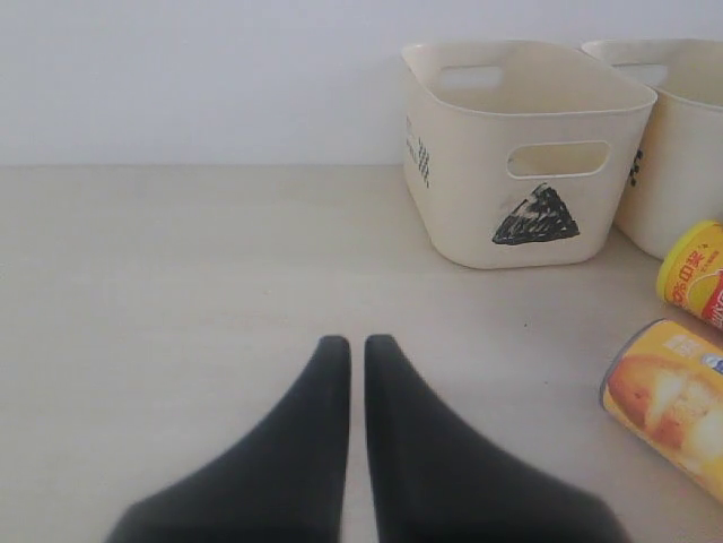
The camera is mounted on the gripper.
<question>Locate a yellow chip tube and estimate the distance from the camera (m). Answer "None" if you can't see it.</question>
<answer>(x=671, y=403), 0.289 m</answer>
